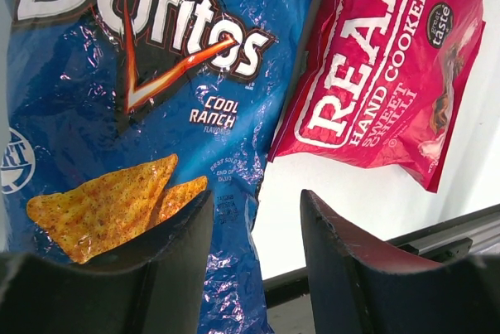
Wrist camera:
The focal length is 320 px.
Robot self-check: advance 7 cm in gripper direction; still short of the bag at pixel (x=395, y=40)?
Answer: yep
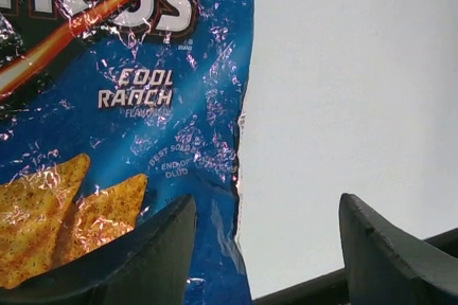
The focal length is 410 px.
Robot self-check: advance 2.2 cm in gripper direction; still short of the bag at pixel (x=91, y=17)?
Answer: yep
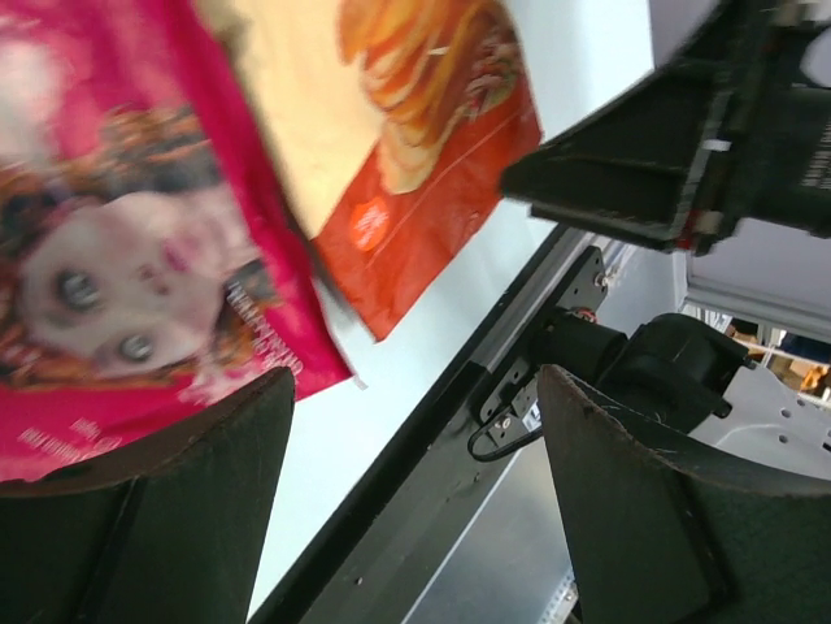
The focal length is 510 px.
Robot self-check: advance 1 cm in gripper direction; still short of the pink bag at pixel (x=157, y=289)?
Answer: yep
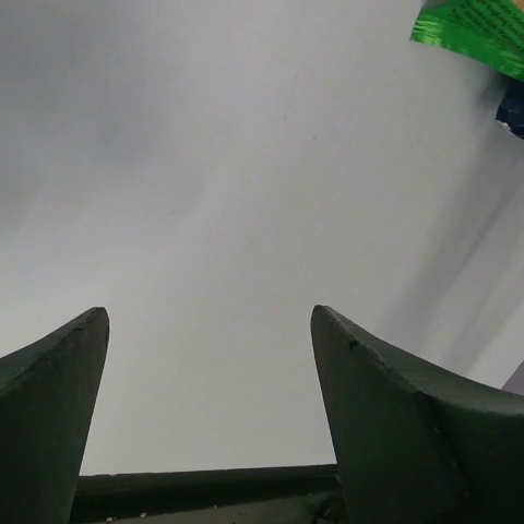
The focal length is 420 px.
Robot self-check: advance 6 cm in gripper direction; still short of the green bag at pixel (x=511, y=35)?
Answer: yep
